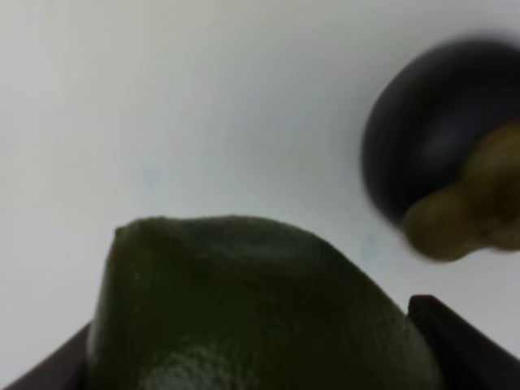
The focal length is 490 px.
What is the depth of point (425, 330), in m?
0.10
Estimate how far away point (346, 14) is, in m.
0.18
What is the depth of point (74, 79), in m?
0.18
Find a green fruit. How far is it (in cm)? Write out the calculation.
Position in the image: (443, 227)
Opposite edges: (412, 245), (473, 211)
Apparent span = sqrt((473 - 412)^2 + (245 - 211)^2) = 70 px
Real span ≈ 2.1 cm
Depth = focal length * real span / apparent span = 490 * 2.1 / 70 = 14.7 cm
